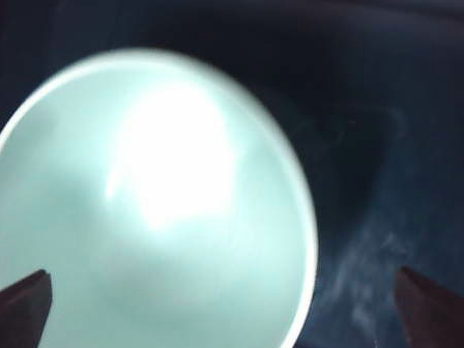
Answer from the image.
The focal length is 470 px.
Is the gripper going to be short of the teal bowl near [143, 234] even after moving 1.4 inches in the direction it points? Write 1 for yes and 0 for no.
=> 1
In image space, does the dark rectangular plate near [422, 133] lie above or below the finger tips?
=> above
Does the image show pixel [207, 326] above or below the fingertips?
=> below
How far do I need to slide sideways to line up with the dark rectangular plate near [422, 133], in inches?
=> right: 3.0 inches
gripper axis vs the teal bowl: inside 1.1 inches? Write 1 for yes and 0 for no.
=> 0
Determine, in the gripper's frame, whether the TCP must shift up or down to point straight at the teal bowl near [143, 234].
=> down
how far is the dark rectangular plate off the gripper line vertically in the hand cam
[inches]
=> up: 0.8 inches
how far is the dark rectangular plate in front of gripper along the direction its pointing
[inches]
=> 2.7 inches
